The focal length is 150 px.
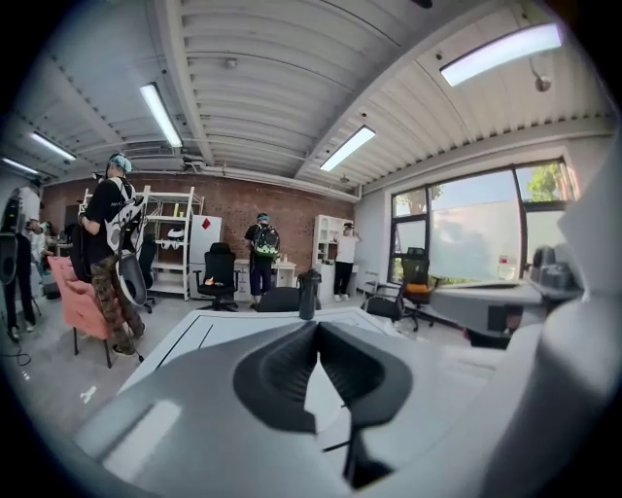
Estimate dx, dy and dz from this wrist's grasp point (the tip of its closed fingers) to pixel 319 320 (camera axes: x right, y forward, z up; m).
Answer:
(0.007, 0.471, -0.250)

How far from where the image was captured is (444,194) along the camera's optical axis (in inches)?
83.60

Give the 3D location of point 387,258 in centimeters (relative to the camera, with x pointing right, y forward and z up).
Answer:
(163.9, 316.0, -22.4)

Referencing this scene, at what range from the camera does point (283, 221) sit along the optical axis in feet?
10.830

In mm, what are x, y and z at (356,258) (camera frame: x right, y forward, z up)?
(1087, 3846, -262)

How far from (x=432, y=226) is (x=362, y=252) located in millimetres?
1769

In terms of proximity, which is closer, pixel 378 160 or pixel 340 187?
pixel 378 160

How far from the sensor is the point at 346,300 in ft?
10.018

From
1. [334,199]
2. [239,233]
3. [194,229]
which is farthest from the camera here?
[334,199]

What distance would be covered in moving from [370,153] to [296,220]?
211.6 centimetres

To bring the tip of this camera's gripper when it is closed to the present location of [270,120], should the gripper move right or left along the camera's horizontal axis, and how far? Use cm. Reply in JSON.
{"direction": "left", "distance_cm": 64.6}

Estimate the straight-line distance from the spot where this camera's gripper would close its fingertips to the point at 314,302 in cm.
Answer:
50.0

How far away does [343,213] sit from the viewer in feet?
12.987

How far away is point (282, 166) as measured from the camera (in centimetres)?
299.9

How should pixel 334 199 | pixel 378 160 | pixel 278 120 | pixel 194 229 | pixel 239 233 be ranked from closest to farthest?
pixel 278 120 < pixel 194 229 < pixel 378 160 < pixel 239 233 < pixel 334 199

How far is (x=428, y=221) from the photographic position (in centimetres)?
241.1

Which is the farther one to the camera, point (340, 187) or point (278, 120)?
point (340, 187)

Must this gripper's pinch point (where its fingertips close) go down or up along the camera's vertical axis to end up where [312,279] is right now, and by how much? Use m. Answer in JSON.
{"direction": "down", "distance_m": 0.068}

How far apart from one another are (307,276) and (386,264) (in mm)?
3076

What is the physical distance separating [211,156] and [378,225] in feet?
12.809

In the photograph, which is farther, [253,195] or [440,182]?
[253,195]

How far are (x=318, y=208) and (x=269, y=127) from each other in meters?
2.163

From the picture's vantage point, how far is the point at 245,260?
286.3cm

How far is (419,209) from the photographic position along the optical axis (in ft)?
8.646

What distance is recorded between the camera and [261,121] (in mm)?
1640

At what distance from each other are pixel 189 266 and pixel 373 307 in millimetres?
2937

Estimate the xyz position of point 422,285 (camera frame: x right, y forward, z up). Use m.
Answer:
(1.719, 2.027, -0.598)
